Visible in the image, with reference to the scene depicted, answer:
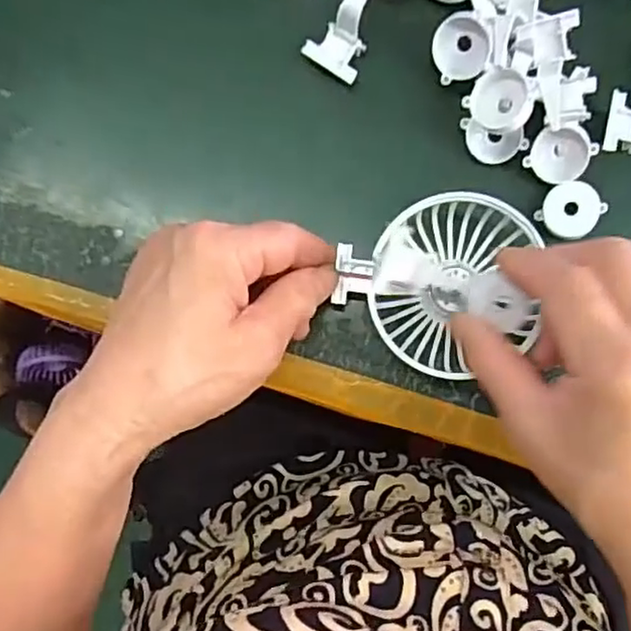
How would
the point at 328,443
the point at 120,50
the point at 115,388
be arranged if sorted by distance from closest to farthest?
the point at 115,388 → the point at 120,50 → the point at 328,443

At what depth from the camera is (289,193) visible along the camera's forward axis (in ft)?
1.183

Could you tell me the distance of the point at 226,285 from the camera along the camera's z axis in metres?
0.284

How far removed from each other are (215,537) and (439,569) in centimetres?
18.0

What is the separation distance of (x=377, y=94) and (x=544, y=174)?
0.310 ft

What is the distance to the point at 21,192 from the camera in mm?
367

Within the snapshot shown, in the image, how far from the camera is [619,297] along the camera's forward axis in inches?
10.06

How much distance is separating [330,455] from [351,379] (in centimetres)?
12.3

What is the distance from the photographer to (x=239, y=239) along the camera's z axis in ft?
0.948

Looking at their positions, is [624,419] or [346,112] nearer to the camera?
[624,419]

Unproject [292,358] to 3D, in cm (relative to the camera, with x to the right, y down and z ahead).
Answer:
(-1.2, 2.4, 35.6)

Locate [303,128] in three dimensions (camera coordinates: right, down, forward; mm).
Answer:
(-5, -95, 361)

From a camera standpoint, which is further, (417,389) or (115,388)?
(417,389)

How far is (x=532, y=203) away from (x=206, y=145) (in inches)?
6.73

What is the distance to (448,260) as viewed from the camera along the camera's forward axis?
0.348 m

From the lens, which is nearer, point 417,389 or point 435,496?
point 417,389

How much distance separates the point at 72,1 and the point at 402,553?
1.057 ft

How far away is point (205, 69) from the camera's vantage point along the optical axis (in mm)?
364

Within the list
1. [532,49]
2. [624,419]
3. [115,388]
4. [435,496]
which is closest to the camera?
[624,419]

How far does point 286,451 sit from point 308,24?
0.897 feet

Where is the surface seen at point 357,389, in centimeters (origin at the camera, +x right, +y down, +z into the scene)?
(2.3, 4.1, 36.0)

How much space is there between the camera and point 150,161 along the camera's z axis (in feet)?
1.197

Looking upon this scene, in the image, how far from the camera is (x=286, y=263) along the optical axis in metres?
0.313
